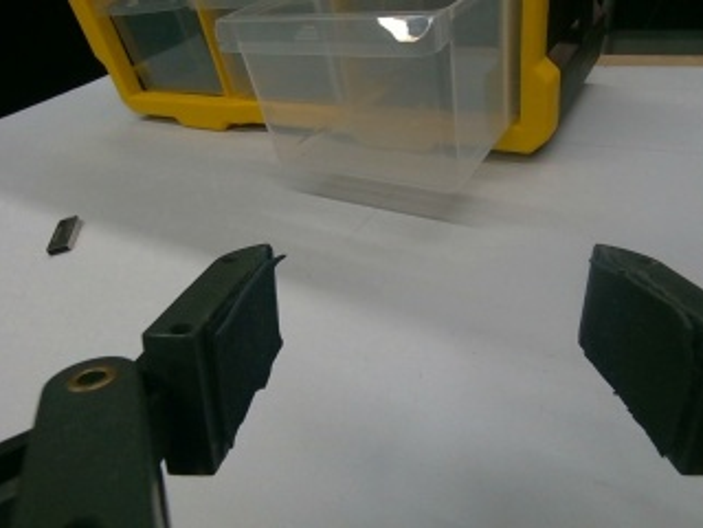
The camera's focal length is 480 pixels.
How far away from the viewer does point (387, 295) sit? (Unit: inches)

8.2 inches.

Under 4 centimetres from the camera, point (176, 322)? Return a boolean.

False

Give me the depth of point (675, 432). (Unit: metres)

0.073 metres.

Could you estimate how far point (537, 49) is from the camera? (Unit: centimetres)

23.5 centimetres.

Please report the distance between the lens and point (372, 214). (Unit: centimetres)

26.4 centimetres.

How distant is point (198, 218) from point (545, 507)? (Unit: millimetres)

240 millimetres.

